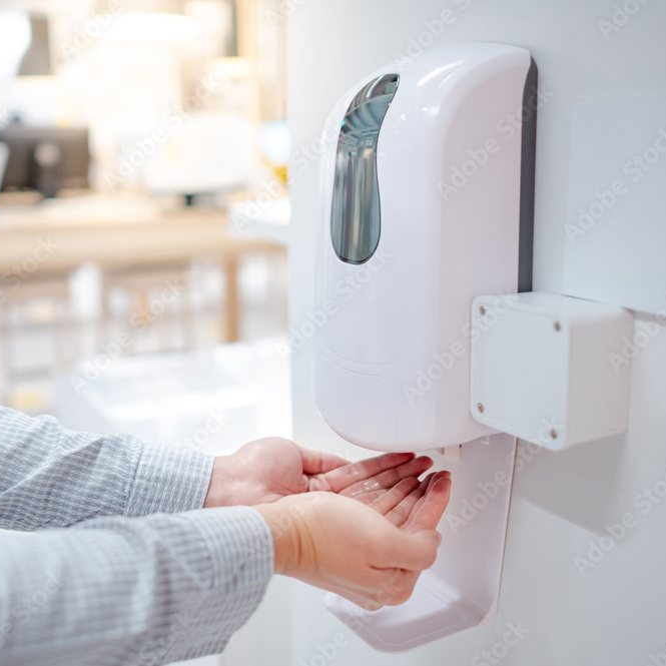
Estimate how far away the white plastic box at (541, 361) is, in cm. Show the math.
Endpoints: (470, 370), (630, 370)
Physical size ≈ 10.8 cm
Size in pixels = 630 - 470 = 160 px
Focal length ≈ 760 px
Depth = focal length · physical size / size in pixels = 760 · 10.8 / 160 = 51.3 cm
